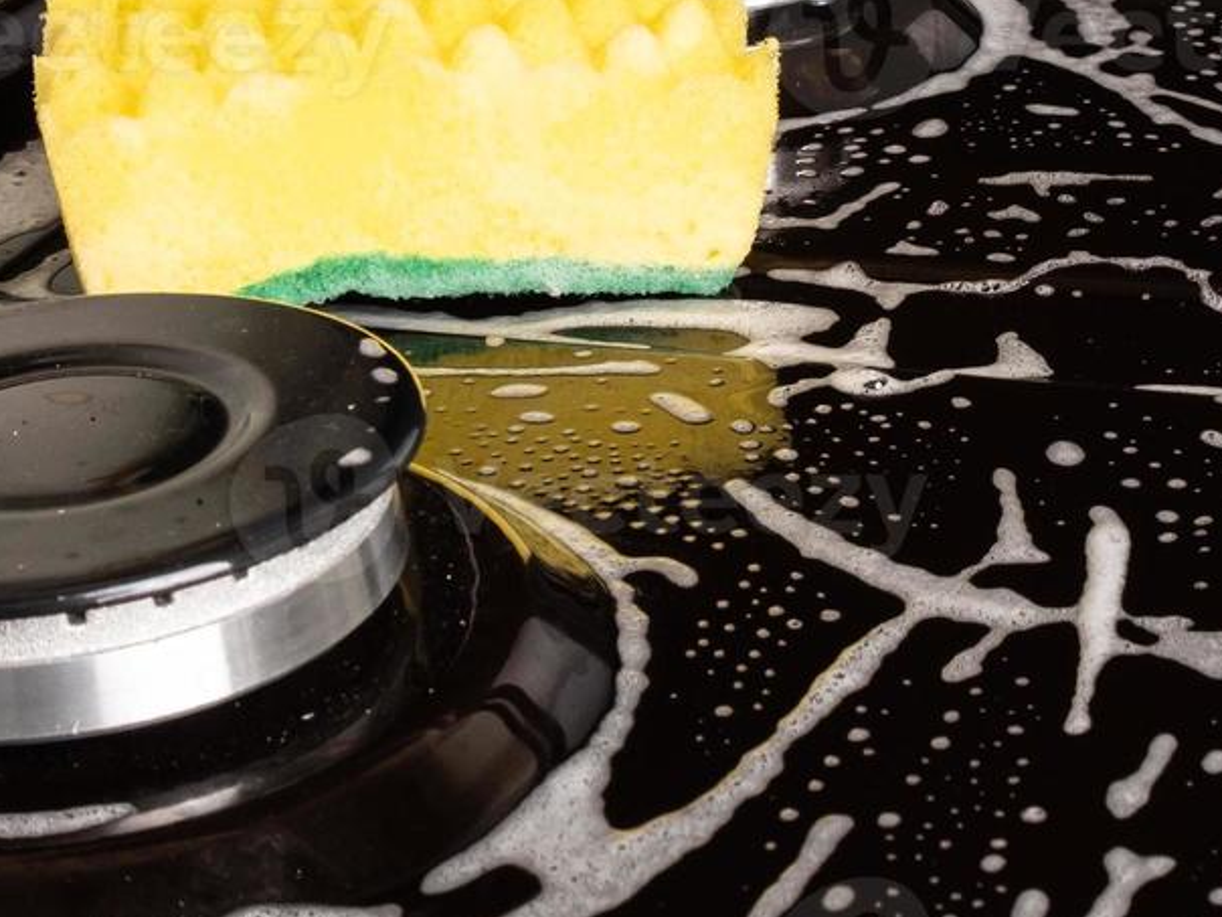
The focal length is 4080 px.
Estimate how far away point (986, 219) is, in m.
0.554
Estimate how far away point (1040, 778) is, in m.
0.427
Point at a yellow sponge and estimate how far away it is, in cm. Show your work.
Position in the image: (413, 120)
Edges: (43, 126), (769, 114)
Span in pixels = √((769 - 43)² + (126 - 114)²) = 726 px
True span ≈ 9.2 cm
Depth = focal length · true span / span in pixels = 4080 · 9.2 / 726 = 51.7 cm
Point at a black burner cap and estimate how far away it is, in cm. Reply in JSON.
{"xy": [49, 456], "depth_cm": 42.9}
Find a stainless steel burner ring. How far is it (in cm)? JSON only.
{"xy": [75, 648], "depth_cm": 41.0}
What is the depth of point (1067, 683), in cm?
44.2
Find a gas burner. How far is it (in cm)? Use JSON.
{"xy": [71, 642], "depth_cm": 41.0}
